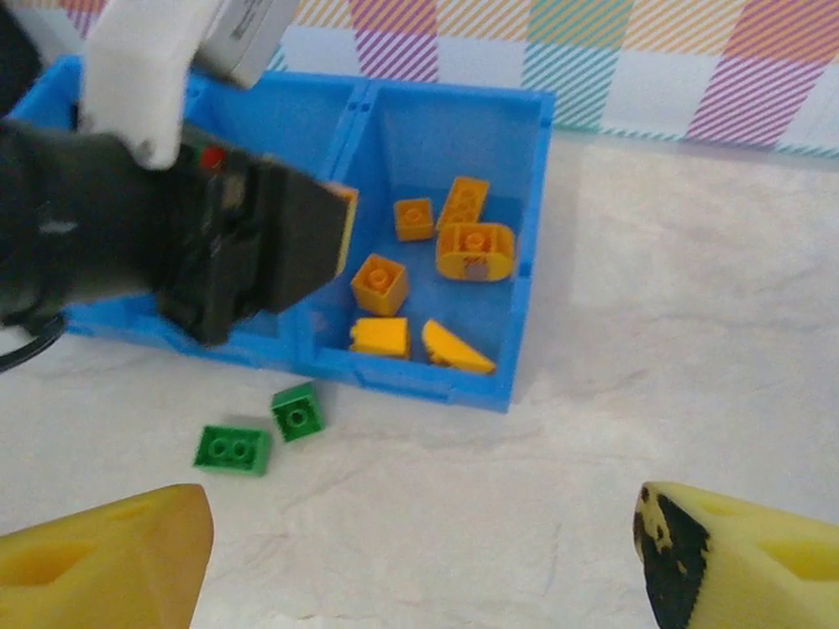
<question>Which sideways error, left or right from the camera's view, does the gripper have when the small green brick near (231,451) is the reference?</question>
<answer>Right.</answer>
<question>If a spotlight crossed the photo starting at the right edge, would it light the small green brick near (231,451) before or after lighting the centre?</question>
<answer>After.</answer>
